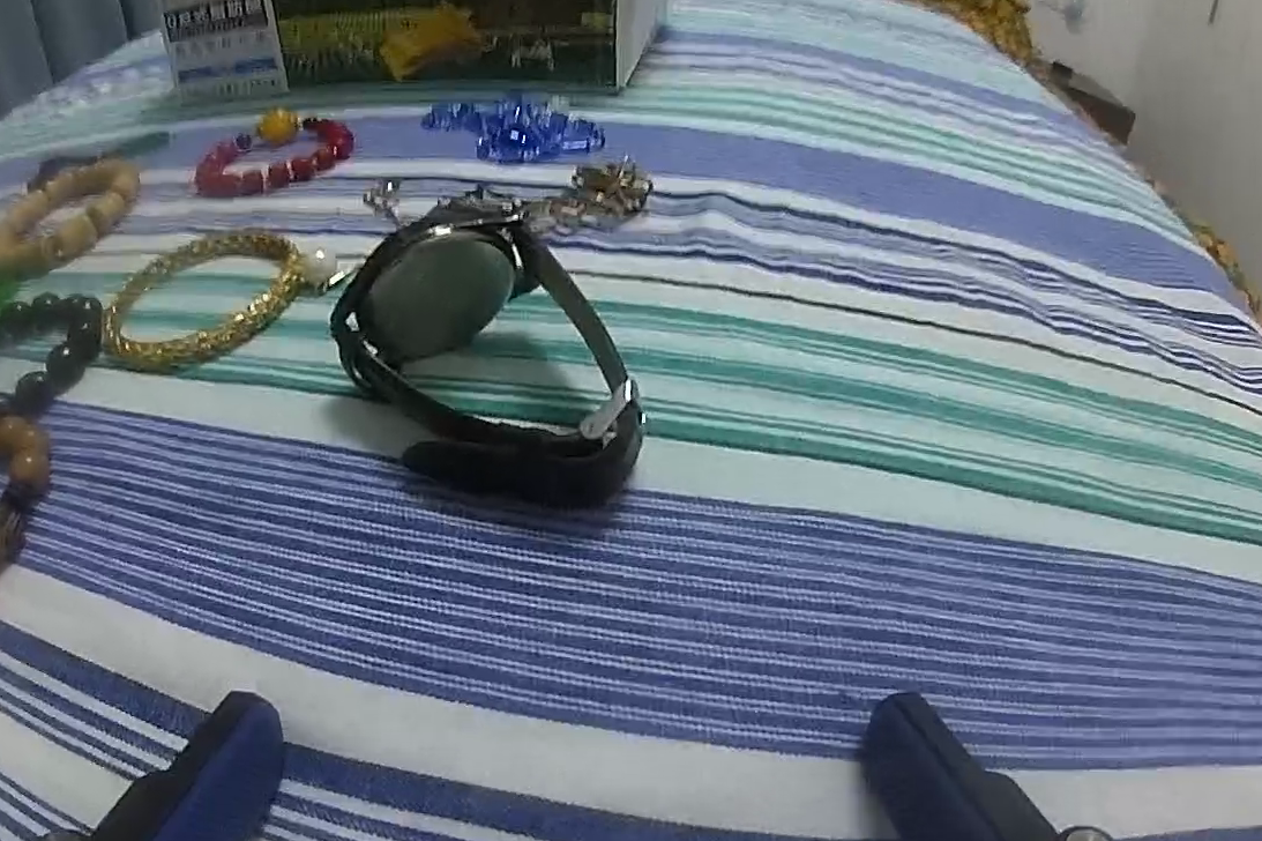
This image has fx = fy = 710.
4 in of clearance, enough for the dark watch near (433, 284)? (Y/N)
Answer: Y.
